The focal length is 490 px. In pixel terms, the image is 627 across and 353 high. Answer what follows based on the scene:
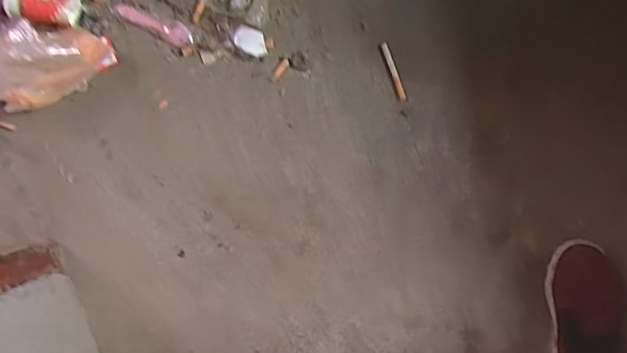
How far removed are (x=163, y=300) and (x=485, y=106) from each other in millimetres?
541

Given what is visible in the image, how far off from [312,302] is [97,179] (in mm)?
359

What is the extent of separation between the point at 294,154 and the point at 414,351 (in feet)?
1.116

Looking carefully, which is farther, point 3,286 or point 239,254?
point 239,254

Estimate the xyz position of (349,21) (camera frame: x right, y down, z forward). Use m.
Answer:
(0.049, -0.218, 0.715)

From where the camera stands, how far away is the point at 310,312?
0.711 meters

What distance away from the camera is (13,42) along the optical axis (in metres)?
0.673

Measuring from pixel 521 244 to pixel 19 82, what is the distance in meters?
0.736

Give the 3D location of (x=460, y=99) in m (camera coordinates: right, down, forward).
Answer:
(0.206, -0.107, 0.720)

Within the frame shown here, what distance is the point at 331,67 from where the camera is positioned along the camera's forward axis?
716 mm

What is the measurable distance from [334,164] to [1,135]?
18.90 inches

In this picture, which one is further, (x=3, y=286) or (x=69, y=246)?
(x=69, y=246)

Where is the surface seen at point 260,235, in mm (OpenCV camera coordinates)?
(-78, 86, 706)

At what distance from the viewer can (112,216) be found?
68.7 centimetres

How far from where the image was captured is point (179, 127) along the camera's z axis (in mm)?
697

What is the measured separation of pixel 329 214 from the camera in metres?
0.716

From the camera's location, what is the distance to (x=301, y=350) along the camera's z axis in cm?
71.7

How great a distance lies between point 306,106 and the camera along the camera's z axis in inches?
28.08

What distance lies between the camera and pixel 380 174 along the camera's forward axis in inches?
28.21

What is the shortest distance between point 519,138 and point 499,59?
115 mm
